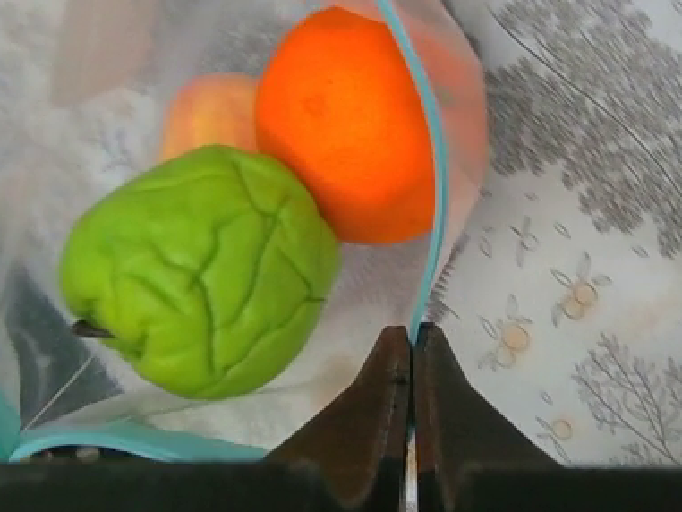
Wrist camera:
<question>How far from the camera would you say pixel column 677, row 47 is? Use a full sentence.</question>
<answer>The image puts pixel column 677, row 47 at a depth of 25.3 centimeters.</answer>
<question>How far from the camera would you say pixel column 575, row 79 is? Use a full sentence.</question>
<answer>The image puts pixel column 575, row 79 at a depth of 27.7 centimeters.</answer>
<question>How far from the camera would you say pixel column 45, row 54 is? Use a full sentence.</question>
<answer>The image puts pixel column 45, row 54 at a depth of 48.7 centimeters.</answer>
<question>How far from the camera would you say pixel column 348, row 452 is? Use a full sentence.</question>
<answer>The image puts pixel column 348, row 452 at a depth of 8.2 centimeters.</answer>
